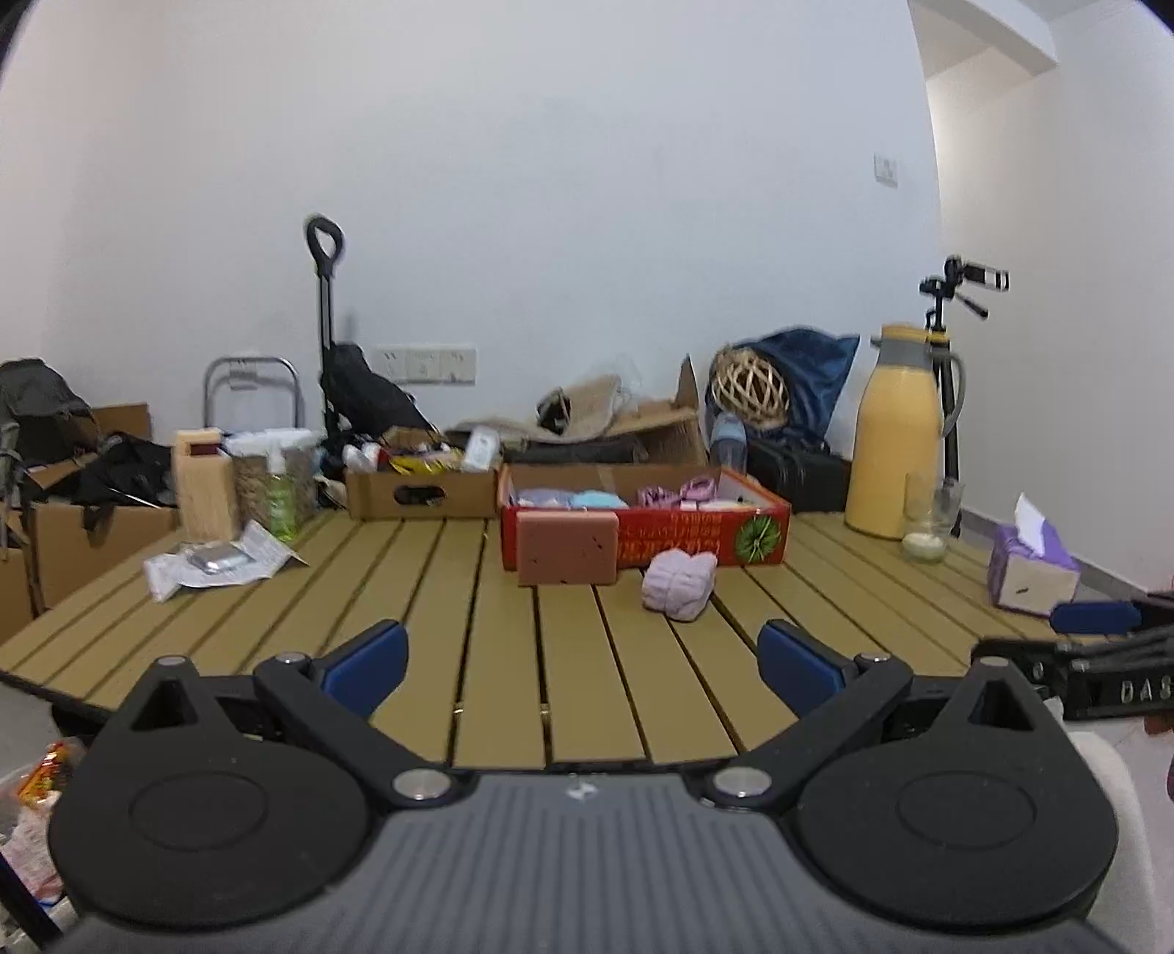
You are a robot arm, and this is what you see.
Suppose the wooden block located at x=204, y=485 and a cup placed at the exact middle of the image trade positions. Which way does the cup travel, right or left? left
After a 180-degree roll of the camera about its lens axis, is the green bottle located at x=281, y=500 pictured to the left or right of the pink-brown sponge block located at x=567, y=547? right
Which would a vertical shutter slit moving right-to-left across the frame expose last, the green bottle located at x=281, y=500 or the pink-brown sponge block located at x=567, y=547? the green bottle
